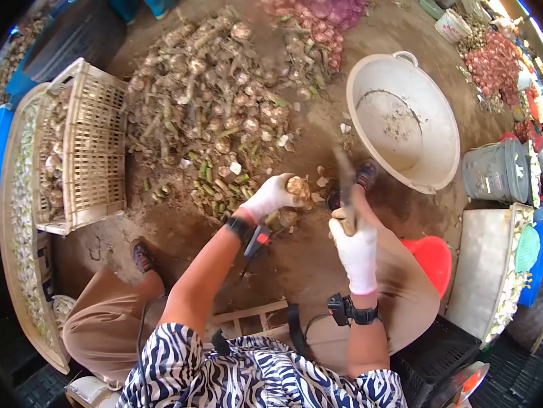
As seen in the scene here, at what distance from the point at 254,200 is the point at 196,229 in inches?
13.93

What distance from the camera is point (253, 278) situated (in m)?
0.673

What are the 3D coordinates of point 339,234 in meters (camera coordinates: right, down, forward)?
(0.108, 0.048, 0.315)

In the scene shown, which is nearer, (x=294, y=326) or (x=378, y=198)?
(x=294, y=326)

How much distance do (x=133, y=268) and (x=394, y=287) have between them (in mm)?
880

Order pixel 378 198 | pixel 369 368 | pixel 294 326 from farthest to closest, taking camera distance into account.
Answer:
1. pixel 378 198
2. pixel 294 326
3. pixel 369 368

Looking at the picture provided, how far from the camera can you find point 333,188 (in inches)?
26.69

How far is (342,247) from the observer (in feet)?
1.013

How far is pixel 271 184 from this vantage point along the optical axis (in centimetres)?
43.9

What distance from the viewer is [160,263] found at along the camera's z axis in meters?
0.648

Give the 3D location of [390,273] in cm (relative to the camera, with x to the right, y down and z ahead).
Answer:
(26.5, 15.3, 39.1)

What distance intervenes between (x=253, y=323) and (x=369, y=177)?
663 mm

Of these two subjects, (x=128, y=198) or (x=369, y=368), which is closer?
(x=369, y=368)

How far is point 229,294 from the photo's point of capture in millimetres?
676

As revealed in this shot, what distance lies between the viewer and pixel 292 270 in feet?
2.242

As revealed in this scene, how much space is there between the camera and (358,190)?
591 millimetres

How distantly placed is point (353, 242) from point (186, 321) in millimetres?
298

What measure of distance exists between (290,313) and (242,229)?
30.7 centimetres

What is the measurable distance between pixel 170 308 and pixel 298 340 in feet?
1.021

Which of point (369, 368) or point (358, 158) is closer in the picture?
point (369, 368)

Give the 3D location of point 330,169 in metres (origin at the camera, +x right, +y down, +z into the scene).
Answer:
(0.207, -0.121, 0.703)

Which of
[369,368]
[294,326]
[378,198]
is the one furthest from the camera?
[378,198]

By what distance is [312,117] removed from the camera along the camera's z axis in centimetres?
69.9
